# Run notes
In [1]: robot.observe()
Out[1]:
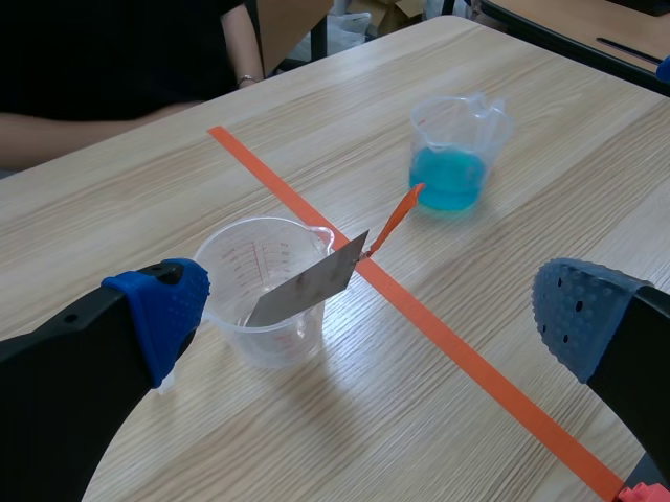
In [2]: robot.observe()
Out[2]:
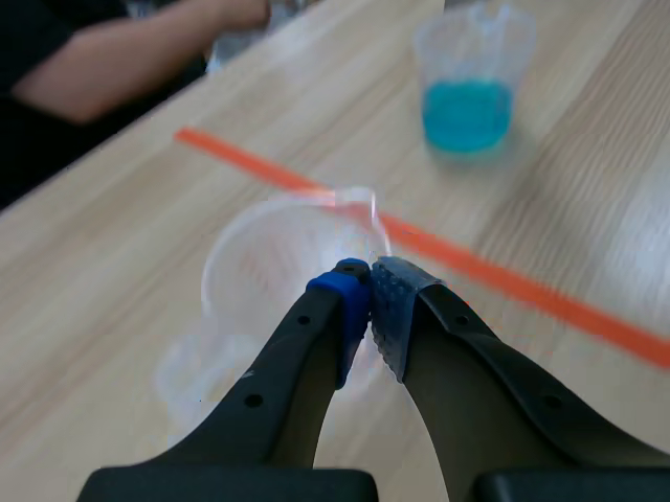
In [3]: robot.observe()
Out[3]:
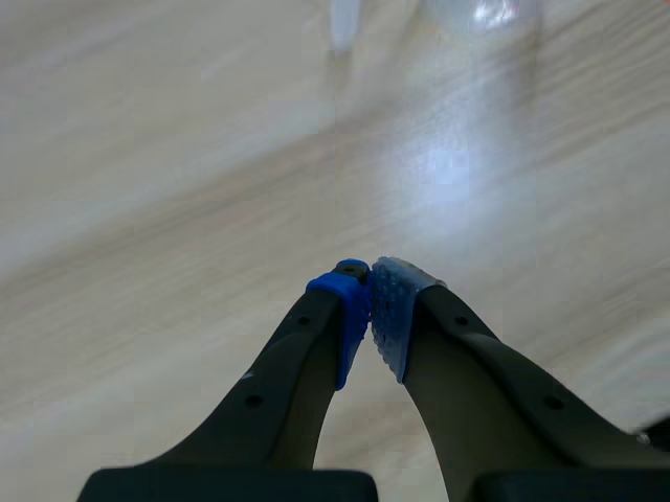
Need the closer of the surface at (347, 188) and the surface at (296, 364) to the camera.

The surface at (296, 364).

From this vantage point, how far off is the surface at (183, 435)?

7 inches.

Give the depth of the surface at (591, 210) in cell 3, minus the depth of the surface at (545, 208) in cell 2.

-4 inches.

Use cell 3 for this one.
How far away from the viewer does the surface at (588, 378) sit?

7 inches.

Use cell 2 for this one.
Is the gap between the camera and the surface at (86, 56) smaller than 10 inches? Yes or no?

No.

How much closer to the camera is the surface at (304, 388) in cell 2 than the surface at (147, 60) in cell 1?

20 inches.

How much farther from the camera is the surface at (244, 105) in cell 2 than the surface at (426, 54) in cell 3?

8 inches.

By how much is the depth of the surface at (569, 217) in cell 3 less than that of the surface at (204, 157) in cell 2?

7 inches.

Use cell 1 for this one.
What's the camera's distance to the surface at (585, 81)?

24 inches.

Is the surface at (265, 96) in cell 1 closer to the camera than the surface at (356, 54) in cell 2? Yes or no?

No.

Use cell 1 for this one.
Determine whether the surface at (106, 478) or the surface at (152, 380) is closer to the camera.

The surface at (152, 380).

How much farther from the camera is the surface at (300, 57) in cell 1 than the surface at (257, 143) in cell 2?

65 inches.

